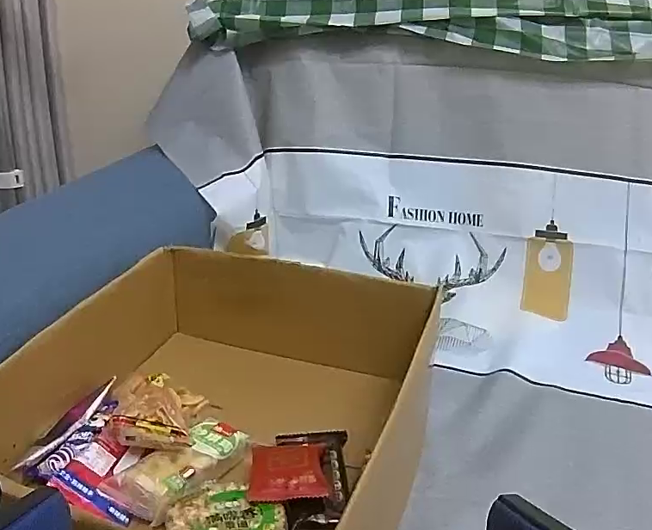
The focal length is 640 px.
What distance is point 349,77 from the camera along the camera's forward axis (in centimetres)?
82.6

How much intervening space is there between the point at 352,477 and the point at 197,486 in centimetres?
11.8

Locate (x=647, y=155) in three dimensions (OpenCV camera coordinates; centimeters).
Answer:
(40.3, -14.7, 73.2)

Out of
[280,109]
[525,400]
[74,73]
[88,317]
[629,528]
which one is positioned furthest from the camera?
[74,73]

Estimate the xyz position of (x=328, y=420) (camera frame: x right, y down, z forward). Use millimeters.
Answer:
(2, 131, 536)

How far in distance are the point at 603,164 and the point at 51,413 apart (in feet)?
2.23

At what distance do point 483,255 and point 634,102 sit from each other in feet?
0.93

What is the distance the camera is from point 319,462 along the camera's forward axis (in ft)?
1.42

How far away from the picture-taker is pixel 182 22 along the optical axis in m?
1.05

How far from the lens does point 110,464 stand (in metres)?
0.43

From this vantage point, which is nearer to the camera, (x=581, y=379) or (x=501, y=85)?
(x=581, y=379)

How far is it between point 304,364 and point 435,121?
378mm

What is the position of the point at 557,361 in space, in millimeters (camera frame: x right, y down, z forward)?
(254, 100, 665)

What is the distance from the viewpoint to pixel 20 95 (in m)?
1.04

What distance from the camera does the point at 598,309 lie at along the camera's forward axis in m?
0.73

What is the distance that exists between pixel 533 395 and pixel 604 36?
0.46 metres

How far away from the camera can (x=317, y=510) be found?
0.41 metres

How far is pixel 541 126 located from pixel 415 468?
47.9 cm

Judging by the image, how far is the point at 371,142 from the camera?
832 millimetres

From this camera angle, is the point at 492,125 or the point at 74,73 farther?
the point at 74,73

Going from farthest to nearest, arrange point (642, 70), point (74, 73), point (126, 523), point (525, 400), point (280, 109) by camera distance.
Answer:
point (74, 73) > point (280, 109) > point (642, 70) > point (525, 400) > point (126, 523)

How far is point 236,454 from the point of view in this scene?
1.568ft

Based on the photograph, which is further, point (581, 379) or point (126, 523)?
point (581, 379)
